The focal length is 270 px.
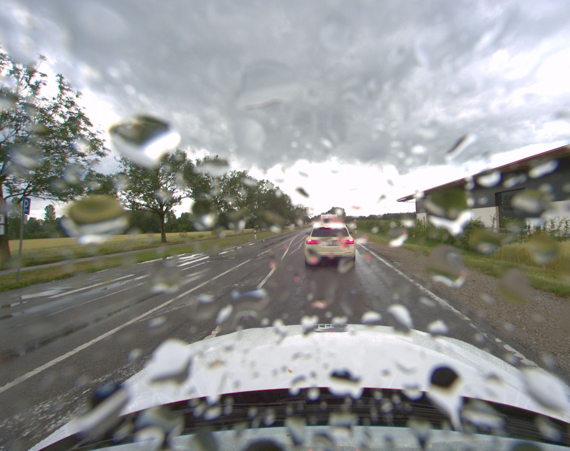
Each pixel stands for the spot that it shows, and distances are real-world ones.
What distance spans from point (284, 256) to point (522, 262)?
378 inches

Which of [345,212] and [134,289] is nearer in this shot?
[134,289]

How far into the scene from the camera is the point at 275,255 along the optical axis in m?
13.1

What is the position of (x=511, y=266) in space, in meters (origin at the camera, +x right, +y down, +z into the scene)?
(7.50, 1.34, 8.13)

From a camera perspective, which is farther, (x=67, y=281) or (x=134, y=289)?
(x=67, y=281)

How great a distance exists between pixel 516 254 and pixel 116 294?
13597 mm

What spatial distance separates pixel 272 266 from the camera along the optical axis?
961cm

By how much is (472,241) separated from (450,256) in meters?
4.40

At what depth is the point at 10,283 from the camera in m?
10.3

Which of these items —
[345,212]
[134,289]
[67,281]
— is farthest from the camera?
[345,212]

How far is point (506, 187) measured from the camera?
108 feet

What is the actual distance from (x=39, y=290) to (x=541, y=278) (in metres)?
13.6

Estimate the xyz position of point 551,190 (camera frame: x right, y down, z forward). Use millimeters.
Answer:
(28619, -3686, 25745)

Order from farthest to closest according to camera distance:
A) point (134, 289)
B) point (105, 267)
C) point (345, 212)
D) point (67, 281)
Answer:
point (345, 212) > point (105, 267) > point (67, 281) > point (134, 289)

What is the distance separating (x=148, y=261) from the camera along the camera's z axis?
54.0 ft

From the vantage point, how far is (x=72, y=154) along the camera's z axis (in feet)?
60.1

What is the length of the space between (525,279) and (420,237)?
1639 centimetres

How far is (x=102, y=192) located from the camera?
19910 millimetres

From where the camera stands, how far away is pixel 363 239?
21.6 meters

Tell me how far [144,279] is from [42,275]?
613 cm

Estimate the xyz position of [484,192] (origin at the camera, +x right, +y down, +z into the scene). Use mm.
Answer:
(30592, -5002, 38012)

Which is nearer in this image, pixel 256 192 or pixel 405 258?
pixel 405 258

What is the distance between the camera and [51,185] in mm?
16740
